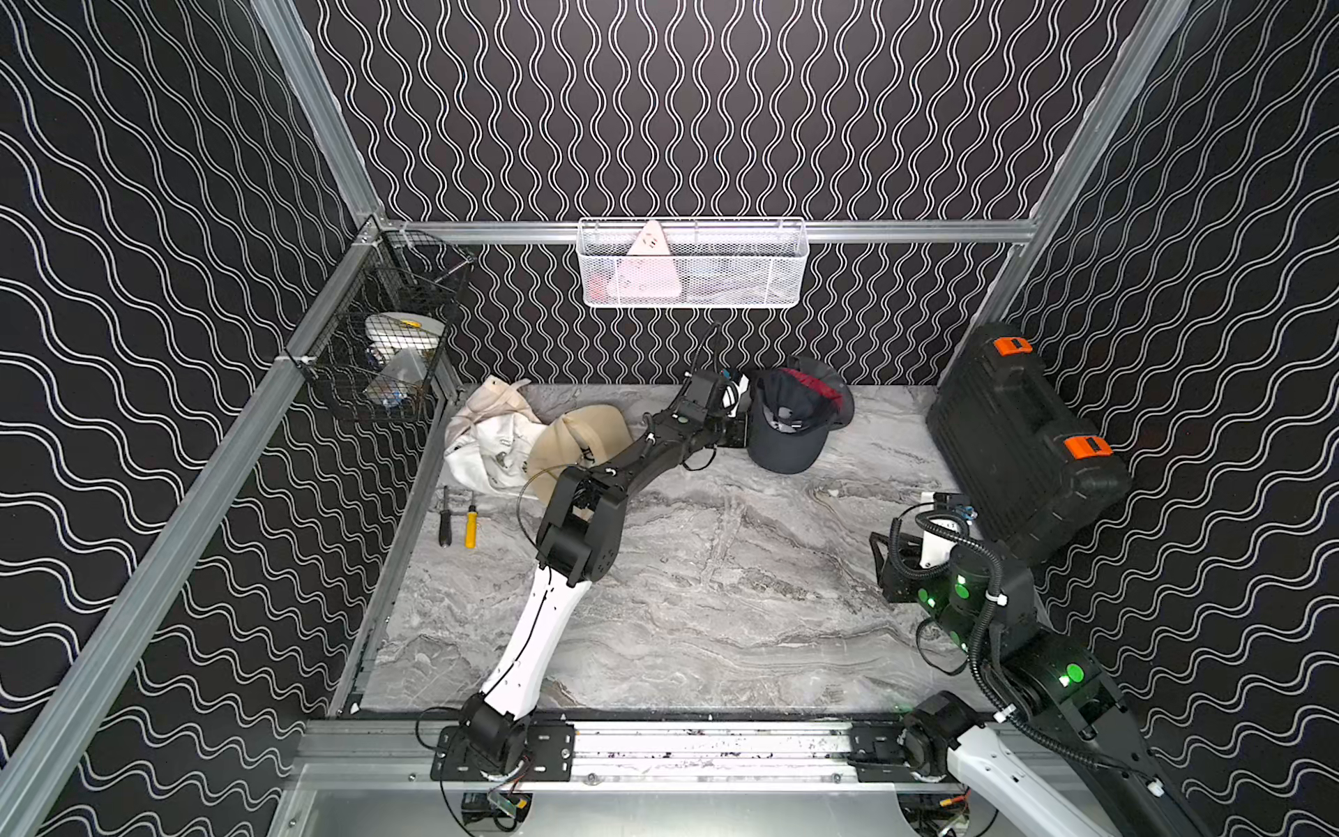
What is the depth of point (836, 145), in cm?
86.5
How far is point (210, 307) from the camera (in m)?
0.608
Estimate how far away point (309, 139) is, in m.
0.794
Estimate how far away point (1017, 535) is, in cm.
88.2
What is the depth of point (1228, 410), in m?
0.616
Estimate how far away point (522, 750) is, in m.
0.691
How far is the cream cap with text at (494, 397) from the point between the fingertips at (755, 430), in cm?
57.7
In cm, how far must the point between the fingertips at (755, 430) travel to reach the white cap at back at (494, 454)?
52.4
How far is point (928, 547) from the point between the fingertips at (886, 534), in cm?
8.6
